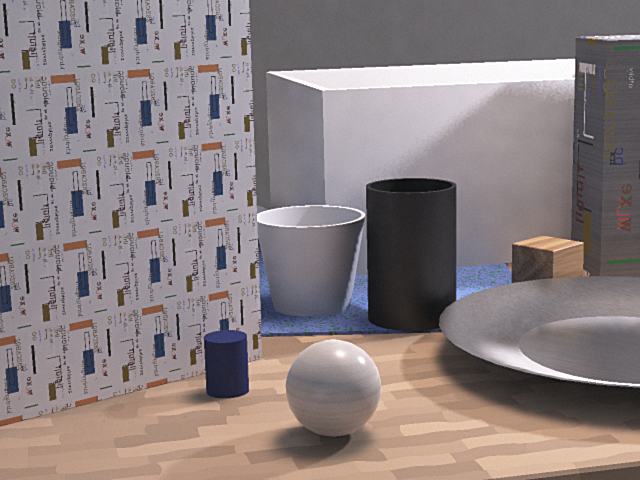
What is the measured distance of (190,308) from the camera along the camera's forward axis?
77.5cm

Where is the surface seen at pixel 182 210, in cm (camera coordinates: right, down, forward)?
(-9.2, -2.0, 75.9)

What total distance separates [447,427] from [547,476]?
0.084 meters

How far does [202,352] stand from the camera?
0.787m

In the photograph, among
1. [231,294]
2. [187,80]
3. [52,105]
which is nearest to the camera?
[52,105]

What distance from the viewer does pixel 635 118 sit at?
0.977m

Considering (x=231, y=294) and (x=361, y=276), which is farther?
(x=361, y=276)

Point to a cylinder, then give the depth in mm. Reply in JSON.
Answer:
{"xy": [226, 364], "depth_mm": 737}

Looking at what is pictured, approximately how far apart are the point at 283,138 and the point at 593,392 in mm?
533

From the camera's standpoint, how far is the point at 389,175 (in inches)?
40.47

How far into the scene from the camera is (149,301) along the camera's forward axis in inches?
29.69

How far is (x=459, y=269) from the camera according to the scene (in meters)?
1.053

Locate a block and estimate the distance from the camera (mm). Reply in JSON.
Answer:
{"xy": [546, 259], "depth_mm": 938}

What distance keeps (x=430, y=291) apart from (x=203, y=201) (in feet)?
0.654

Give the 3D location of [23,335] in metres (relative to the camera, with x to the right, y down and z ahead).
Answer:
(-0.183, 0.059, 0.703)

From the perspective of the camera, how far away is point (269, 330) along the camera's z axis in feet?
2.883

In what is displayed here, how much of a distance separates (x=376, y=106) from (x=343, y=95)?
32 mm

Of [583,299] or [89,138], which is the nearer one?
[89,138]

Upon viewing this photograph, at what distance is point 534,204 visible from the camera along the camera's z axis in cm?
106.8
